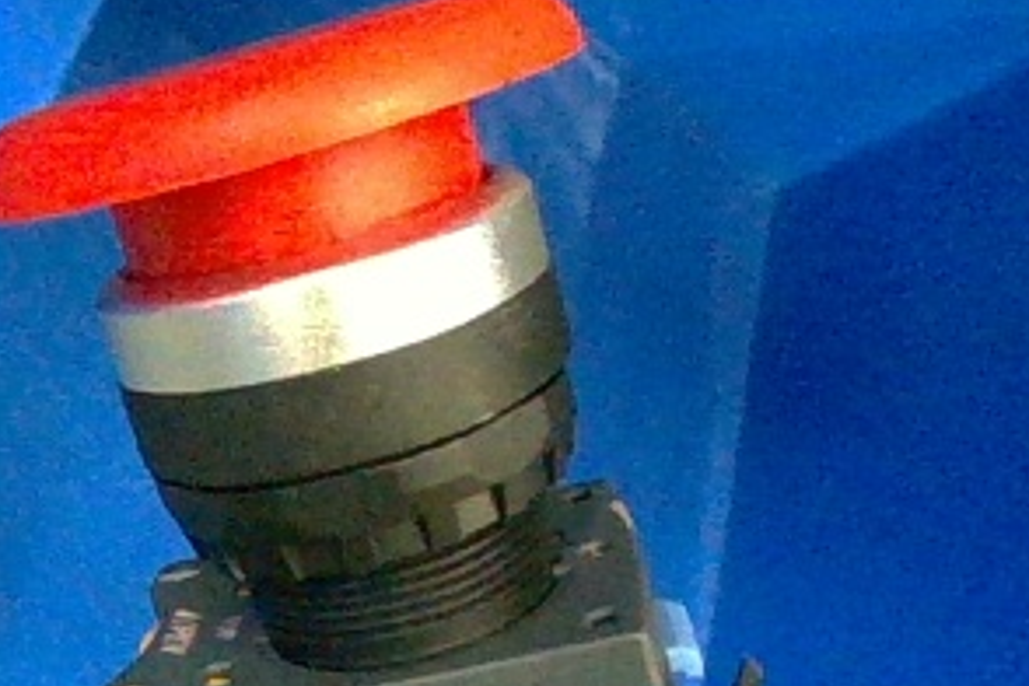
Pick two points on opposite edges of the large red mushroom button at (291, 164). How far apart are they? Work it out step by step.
Physical size ≈ 1.3 cm
Edges: (256, 43), (320, 265)
Size in pixels = √((320 − 256)² + (265 − 43)²) = 231 px
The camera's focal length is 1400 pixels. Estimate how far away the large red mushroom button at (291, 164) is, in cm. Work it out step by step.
Distance = focal length × physical size ÷ size in pixels = 1400 × 1.3 ÷ 231 = 7.9 cm
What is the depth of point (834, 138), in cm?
56.7
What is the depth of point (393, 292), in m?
0.079
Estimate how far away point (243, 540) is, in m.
0.086
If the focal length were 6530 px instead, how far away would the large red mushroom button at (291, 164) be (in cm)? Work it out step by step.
Distance = focal length × physical size ÷ size in pixels = 6530 × 1.3 ÷ 231 = 36.7 cm
